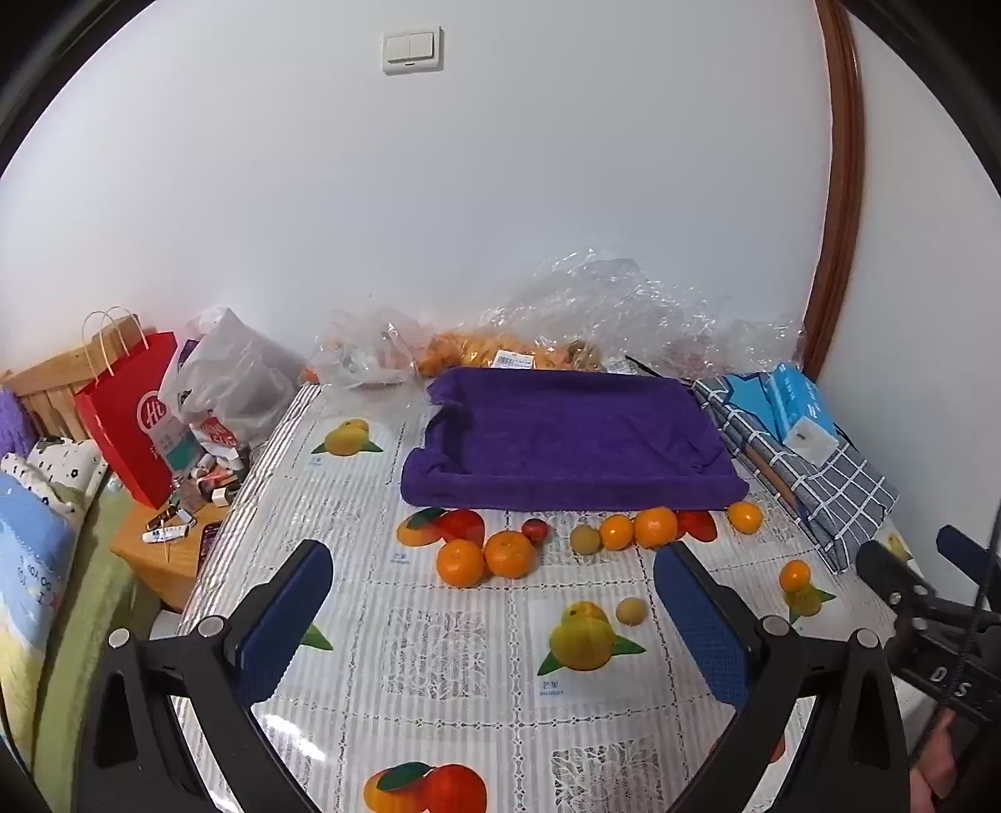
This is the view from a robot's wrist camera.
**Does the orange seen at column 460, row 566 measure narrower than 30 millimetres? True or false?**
False

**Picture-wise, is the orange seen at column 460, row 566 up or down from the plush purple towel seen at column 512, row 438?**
Down

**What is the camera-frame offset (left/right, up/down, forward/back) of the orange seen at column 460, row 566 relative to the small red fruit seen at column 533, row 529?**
Left by 62 millimetres, then down by 20 millimetres, then back by 43 millimetres

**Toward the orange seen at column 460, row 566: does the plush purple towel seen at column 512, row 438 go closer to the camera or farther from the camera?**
Closer

